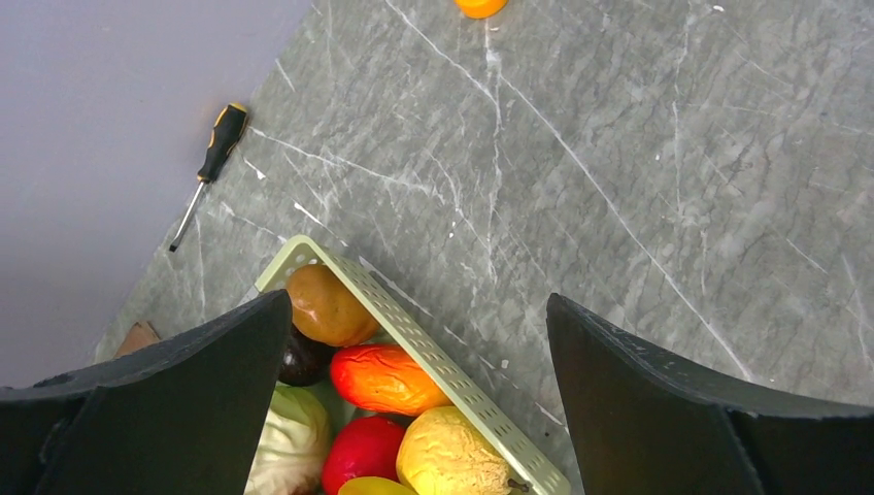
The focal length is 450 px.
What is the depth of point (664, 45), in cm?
36.0
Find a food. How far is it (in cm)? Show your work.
Position in the image: (332, 319)
Endpoints: (291, 274), (354, 344)
Apparent span = √((354 - 291)² + (344 - 274)²) = 94 px
Physical span ≈ 7.5 cm
Distance from the camera = focal length · physical span / apparent span = 450 · 7.5 / 94 = 35.9 cm
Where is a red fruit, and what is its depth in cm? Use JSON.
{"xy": [362, 456], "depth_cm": 32.5}
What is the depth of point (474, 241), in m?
0.394
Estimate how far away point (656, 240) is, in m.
0.333
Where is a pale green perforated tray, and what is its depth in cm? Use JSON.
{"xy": [301, 253], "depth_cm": 37.2}
